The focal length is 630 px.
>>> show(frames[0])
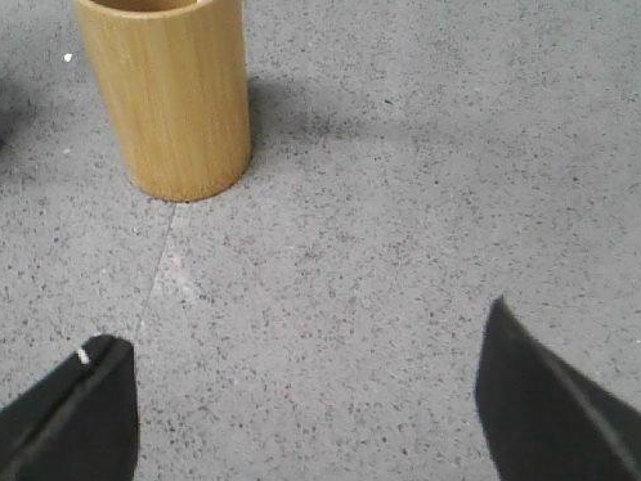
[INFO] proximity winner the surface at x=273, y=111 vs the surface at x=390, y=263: The surface at x=390, y=263
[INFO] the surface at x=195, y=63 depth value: 293 mm
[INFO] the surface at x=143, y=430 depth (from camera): 301 mm
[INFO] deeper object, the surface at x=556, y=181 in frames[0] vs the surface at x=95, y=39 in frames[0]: The surface at x=556, y=181 in frames[0]
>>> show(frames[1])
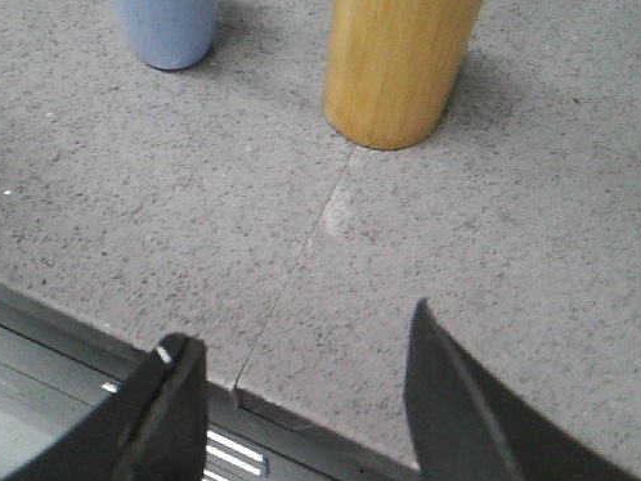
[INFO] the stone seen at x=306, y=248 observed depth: 370 mm
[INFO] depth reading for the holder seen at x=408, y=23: 317 mm
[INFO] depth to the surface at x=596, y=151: 421 mm
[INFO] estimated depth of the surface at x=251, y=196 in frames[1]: 385 mm
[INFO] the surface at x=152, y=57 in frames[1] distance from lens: 419 mm
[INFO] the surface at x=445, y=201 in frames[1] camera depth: 393 mm
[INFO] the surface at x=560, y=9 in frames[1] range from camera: 490 mm
